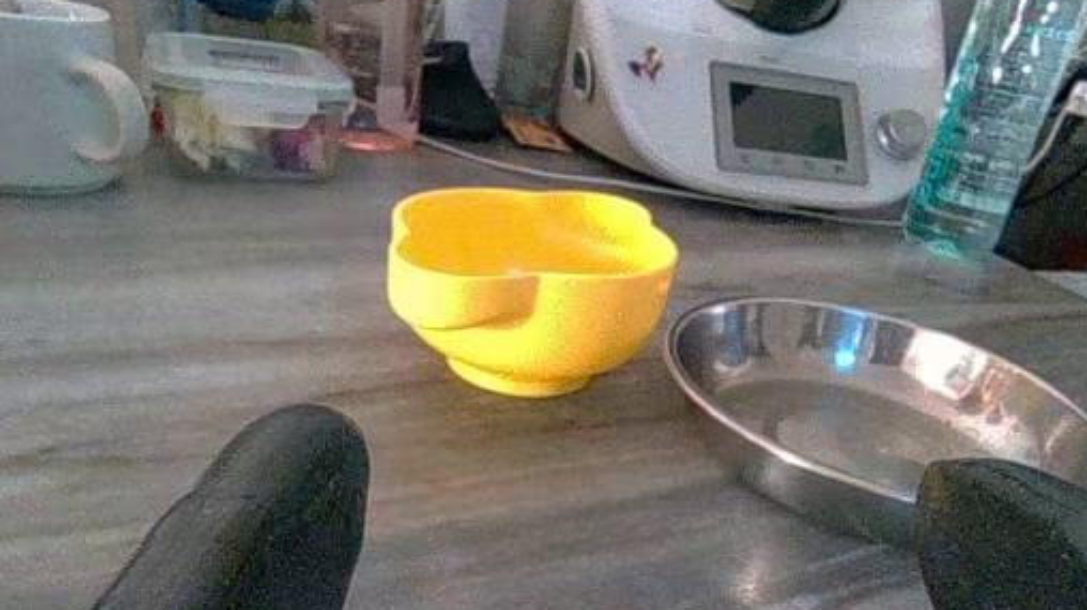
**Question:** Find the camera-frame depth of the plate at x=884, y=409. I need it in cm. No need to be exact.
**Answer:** It's 35 centimeters away.

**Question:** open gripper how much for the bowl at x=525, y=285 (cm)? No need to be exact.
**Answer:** roughly 10 centimeters

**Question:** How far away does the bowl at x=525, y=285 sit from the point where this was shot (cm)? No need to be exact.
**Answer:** Looks like 28 centimeters.

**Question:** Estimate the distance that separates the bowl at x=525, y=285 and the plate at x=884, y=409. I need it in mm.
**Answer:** Best guess: 162 millimeters.

